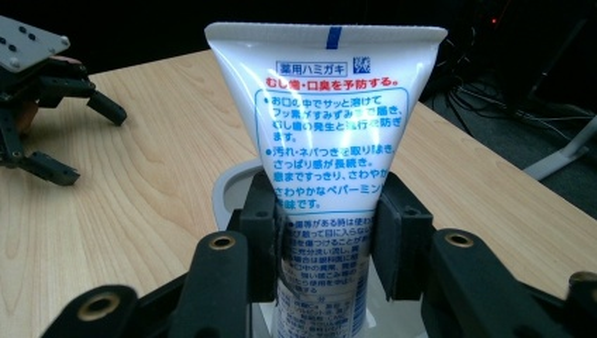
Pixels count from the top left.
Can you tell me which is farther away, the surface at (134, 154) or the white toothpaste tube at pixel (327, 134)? the surface at (134, 154)
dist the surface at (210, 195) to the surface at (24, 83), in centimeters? roughly 19.5cm
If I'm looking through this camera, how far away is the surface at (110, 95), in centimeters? roughly 40.4cm
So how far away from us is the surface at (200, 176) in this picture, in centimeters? roughly 31.5cm
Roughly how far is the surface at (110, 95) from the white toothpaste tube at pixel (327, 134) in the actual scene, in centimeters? roughly 42.4cm
